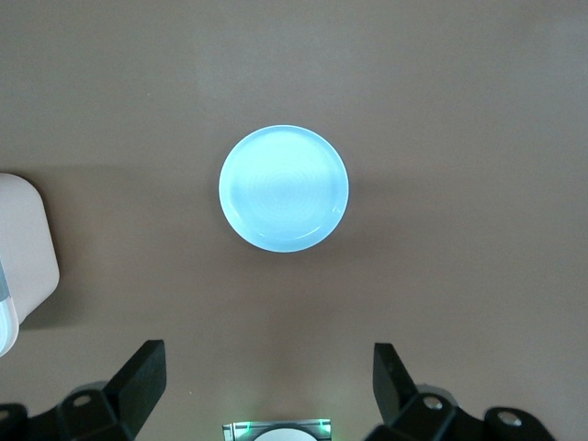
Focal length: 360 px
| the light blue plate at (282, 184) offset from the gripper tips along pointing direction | 36.4 cm |
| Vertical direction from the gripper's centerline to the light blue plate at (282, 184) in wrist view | Up |
